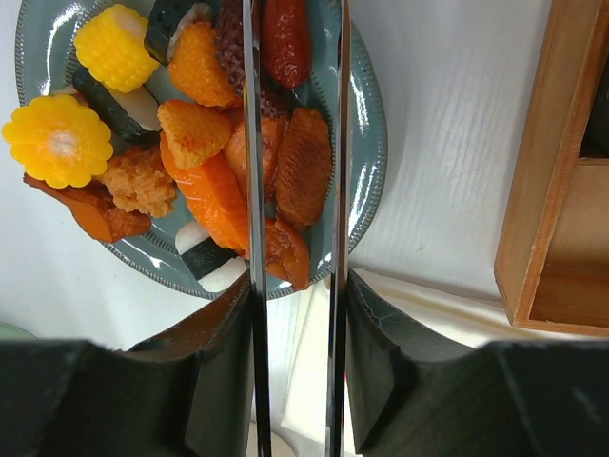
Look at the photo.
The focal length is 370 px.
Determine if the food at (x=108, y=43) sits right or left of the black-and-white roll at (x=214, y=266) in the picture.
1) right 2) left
2

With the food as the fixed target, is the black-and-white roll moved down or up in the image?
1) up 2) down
1

